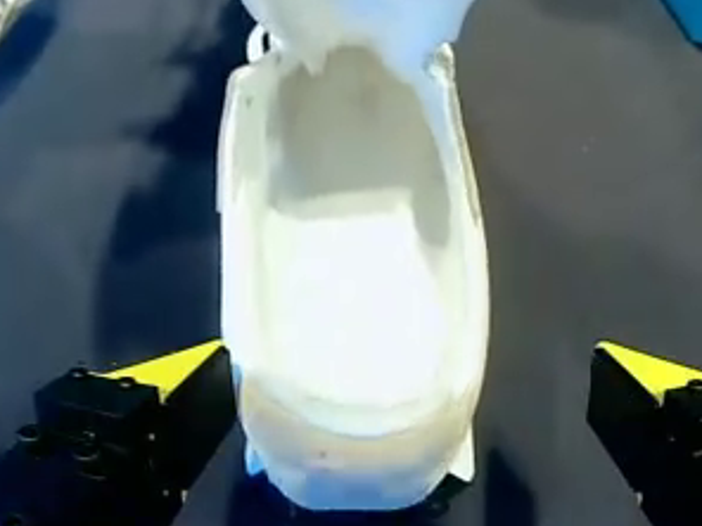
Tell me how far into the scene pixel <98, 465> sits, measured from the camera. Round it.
~0.07m
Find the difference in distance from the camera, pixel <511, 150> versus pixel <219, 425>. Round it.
~0.16m
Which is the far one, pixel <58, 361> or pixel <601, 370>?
pixel <58, 361>
